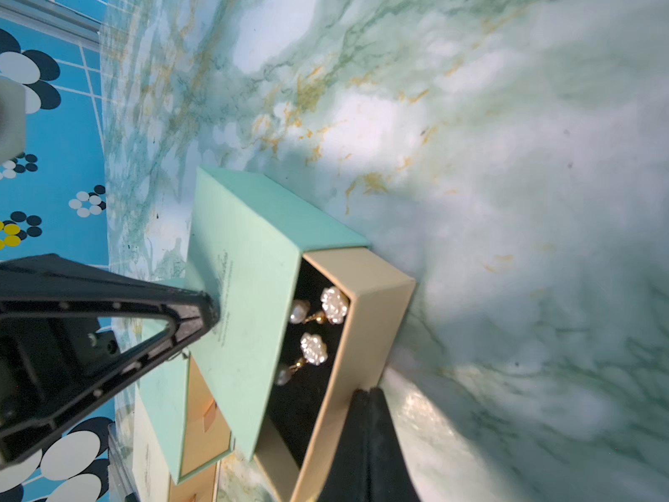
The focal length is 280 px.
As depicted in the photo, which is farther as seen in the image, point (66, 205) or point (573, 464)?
point (66, 205)

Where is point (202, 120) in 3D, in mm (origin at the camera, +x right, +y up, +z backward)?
(-100, 95, -224)

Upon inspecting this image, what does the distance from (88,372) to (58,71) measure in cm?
66.9

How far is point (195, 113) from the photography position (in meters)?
0.234

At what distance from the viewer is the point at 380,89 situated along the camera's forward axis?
107mm

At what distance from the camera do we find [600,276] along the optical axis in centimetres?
6.3

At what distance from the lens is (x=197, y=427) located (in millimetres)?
185

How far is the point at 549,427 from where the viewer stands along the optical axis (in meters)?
0.072

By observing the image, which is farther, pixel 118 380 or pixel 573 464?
pixel 118 380

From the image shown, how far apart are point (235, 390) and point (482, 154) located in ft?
0.415

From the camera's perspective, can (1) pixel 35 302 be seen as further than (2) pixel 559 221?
Yes

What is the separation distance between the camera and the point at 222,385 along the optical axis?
5.22 inches

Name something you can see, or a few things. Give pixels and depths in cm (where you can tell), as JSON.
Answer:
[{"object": "drawer", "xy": [379, 295], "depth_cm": 8.4}, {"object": "earrings", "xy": [313, 349]}]

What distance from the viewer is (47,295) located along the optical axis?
11.3 cm

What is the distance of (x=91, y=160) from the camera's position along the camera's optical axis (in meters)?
0.577

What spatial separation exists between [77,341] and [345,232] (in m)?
0.129

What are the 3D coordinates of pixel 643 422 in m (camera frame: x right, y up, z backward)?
(0.071, -0.037, -0.059)

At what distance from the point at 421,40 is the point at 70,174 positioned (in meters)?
0.700
